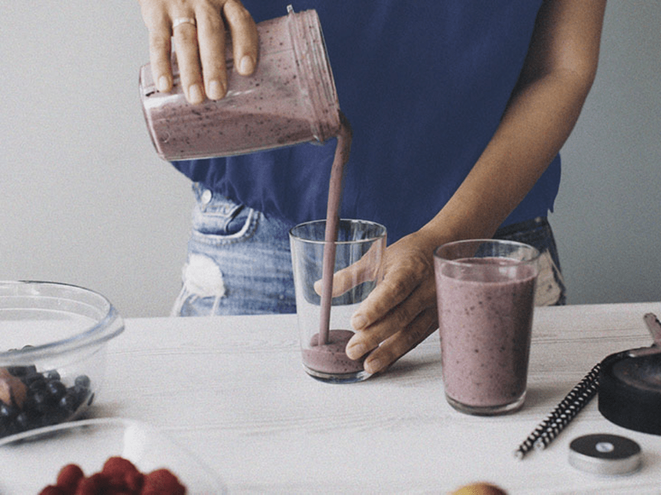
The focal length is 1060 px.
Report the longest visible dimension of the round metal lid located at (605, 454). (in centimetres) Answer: 4.9 cm
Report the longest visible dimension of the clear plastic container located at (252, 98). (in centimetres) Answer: 14.3 cm
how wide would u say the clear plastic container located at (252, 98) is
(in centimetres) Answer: 8.8 cm
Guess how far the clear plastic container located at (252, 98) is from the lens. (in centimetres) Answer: 78.6 cm
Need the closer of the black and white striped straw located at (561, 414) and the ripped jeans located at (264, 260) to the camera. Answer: The black and white striped straw
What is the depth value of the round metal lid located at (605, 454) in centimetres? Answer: 72.3 cm
